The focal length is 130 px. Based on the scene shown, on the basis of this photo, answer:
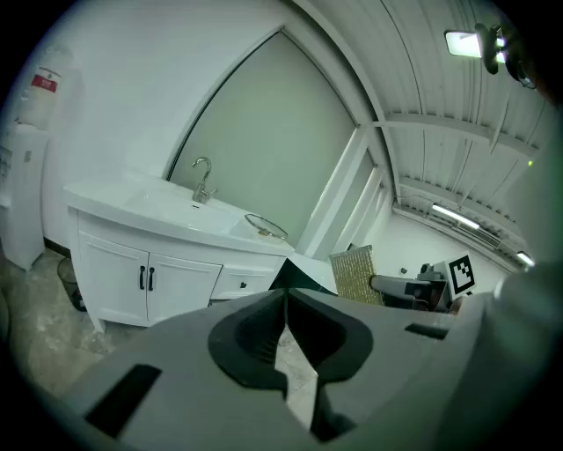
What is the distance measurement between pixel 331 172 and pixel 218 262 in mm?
1718

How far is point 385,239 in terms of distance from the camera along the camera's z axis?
3.255 m

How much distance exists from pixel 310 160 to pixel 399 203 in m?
3.554

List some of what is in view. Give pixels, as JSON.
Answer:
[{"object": "tap", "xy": [203, 175]}]

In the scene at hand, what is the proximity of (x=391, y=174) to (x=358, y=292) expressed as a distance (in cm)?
345.5

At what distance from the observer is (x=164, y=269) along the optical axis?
0.397m

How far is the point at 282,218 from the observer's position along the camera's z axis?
150.7 centimetres

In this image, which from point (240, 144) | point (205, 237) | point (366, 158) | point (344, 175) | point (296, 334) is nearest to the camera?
point (296, 334)

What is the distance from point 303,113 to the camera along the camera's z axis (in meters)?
1.116

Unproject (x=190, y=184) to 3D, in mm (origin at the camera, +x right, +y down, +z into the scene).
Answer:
(-694, -306, 859)

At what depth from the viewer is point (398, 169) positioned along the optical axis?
213.2cm

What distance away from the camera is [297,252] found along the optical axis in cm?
181.0

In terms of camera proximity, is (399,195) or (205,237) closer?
(205,237)

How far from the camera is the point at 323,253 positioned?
2.275 m

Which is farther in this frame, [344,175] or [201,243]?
[344,175]

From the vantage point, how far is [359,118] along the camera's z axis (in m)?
1.449

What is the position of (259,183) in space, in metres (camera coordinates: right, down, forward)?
(-0.212, -0.384, 1.189)

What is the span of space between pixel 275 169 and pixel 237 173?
1.211ft
